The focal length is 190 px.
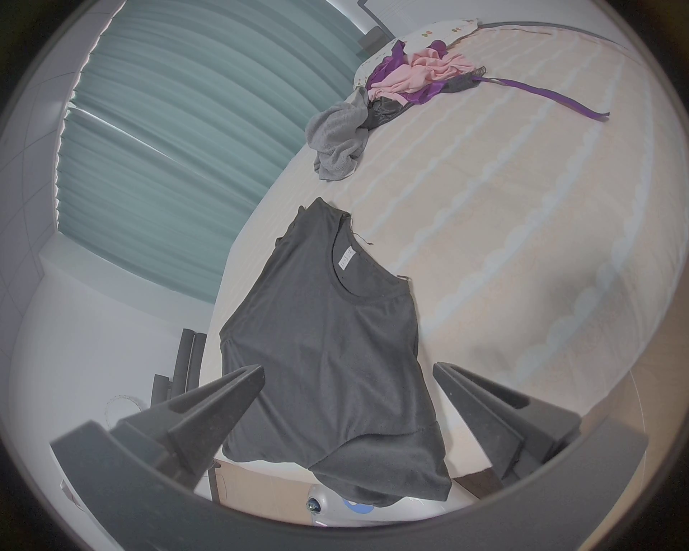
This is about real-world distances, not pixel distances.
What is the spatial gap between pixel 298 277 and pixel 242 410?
0.28 m

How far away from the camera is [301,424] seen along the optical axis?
7.67 inches

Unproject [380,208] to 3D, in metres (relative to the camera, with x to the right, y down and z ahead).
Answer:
(0.053, -0.098, 0.263)

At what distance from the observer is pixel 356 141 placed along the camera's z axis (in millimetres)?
385

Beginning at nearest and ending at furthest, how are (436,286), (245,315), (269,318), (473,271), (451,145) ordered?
1. (473,271)
2. (436,286)
3. (451,145)
4. (269,318)
5. (245,315)

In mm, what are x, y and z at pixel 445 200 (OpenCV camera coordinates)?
(116, -86, 189)

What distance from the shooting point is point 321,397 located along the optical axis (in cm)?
19.2

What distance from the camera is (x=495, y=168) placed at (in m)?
0.15

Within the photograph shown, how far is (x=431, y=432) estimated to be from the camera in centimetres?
10.6

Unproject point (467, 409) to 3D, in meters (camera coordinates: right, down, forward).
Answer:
(0.051, 0.055, 0.058)

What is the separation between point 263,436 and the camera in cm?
23.6

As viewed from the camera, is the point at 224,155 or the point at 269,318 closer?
the point at 269,318

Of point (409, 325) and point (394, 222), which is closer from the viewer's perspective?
point (409, 325)

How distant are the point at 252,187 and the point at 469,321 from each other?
182.9 cm

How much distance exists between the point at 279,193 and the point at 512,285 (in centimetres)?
92.6

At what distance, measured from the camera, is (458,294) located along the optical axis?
0.483ft

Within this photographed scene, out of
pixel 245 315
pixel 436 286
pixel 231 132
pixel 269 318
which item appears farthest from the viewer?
pixel 231 132

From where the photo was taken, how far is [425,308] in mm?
165

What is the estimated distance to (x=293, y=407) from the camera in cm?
21.7

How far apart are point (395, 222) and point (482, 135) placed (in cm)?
17.5

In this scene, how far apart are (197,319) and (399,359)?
112.37 inches

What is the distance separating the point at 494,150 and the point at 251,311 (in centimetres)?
57.1

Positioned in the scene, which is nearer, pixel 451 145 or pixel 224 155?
pixel 451 145
